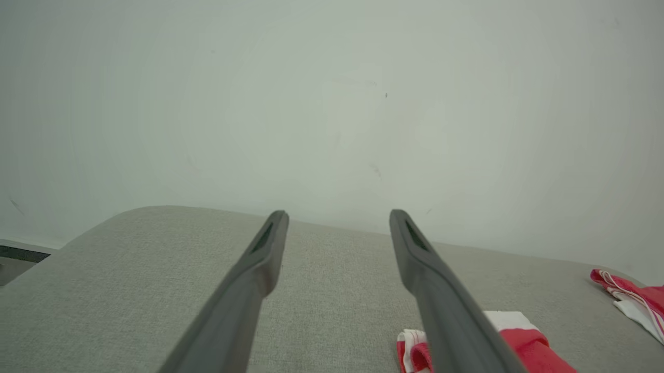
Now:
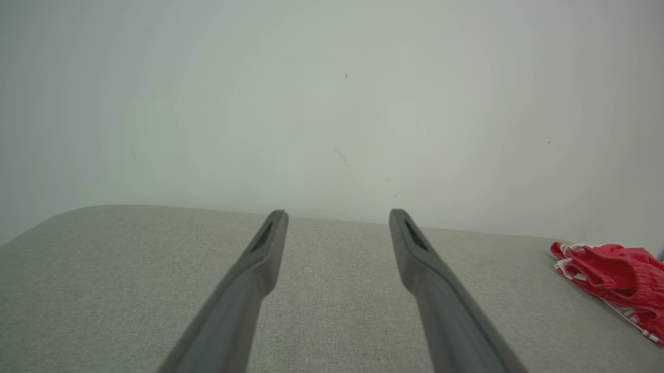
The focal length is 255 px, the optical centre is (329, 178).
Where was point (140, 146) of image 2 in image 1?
[195, 154]
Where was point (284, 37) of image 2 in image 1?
[328, 58]
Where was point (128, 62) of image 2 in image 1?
[191, 80]
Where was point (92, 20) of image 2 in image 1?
[162, 43]
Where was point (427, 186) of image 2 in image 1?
[462, 204]
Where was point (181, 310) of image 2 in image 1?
hidden
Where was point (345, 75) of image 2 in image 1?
[384, 94]
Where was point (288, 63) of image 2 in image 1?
[331, 83]
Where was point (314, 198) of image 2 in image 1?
[348, 209]
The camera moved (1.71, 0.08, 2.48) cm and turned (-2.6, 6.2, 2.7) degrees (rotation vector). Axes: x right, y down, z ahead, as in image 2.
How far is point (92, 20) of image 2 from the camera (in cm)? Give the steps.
Match in image 1: (162, 43)
Lens distortion: too large to triangulate
Depth by eye ~ 40.9 cm
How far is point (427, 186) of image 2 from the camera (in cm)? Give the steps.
Match in image 1: (462, 204)
Lens distortion: small
Corrected for the turn = (462, 204) rotated by (2.6, -6.2, -2.7) degrees = (429, 186)
Parallax in x = 429 - 427 = 2 px, too small to triangulate
Depth by eye ~ 61.8 cm
